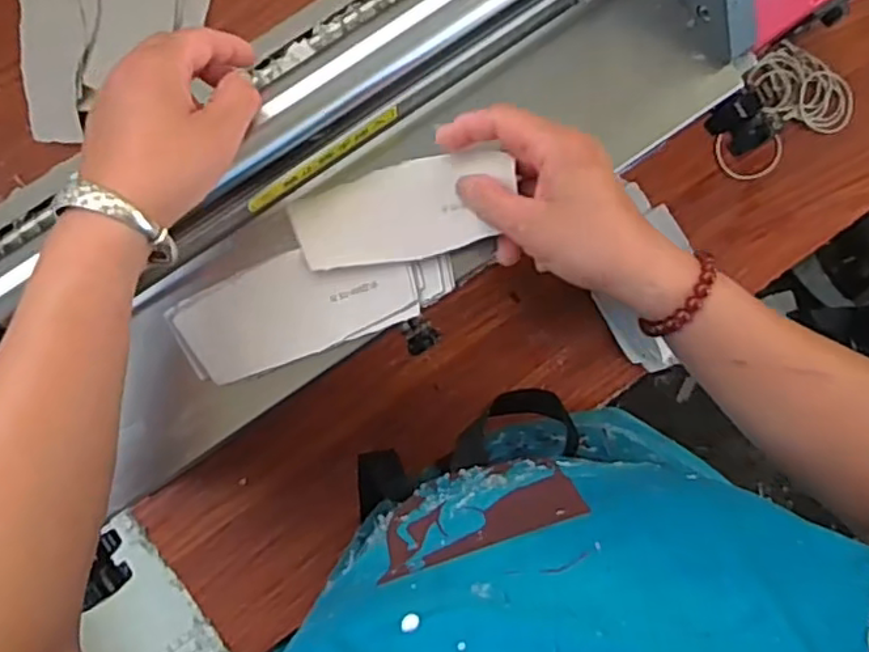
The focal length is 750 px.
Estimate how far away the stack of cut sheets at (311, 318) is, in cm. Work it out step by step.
Edges: (183, 349), (447, 256)
Physical size ~ 16.1 cm
Size in pixels = sqrt((447 - 183)**2 + (349 - 256)**2) = 280 px
Distance = focal length * physical size / size in pixels = 750 * 16.1 / 280 = 43.1 cm
